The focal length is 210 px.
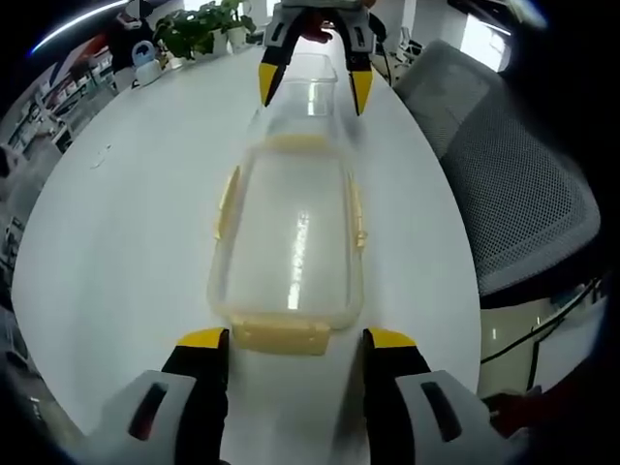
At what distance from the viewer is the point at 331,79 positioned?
32.1cm

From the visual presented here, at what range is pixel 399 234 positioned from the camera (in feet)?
0.532

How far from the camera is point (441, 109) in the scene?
243 mm

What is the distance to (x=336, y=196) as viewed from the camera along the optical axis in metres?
0.180

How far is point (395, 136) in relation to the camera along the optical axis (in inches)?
9.07

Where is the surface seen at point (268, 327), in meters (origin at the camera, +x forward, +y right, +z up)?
(0.118, -0.023, -0.058)

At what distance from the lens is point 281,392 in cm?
10.6

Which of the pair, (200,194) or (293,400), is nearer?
(293,400)

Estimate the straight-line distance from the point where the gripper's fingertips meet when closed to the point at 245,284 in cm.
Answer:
4.7

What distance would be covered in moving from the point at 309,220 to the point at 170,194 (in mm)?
152

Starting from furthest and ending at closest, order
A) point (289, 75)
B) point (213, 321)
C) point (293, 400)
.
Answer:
1. point (289, 75)
2. point (213, 321)
3. point (293, 400)

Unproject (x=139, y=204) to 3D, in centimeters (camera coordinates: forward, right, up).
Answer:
(17.8, -18.9, 3.3)

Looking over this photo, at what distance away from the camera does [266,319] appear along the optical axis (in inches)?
5.12

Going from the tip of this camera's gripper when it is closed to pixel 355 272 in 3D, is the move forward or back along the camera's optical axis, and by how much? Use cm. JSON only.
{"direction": "forward", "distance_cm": 2.3}

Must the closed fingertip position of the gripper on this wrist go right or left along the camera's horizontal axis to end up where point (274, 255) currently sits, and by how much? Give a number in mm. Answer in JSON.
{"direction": "left", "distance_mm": 20}

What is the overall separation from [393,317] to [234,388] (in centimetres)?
12.4

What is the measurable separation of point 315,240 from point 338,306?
0.053 meters

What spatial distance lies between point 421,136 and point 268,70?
8.72 inches

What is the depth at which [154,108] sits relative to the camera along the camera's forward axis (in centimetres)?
31.1

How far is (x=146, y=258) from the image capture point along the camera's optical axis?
5.87 inches

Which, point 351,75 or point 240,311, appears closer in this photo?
point 240,311

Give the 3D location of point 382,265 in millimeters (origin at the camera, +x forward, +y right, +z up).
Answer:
(150, 59, -24)

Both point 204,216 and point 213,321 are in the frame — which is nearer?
point 213,321

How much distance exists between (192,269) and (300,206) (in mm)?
105

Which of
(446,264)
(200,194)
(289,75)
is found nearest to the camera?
(446,264)

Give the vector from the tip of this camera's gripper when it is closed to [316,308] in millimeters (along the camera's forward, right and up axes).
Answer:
(11, 10, -1)

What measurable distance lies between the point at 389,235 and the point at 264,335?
123 millimetres
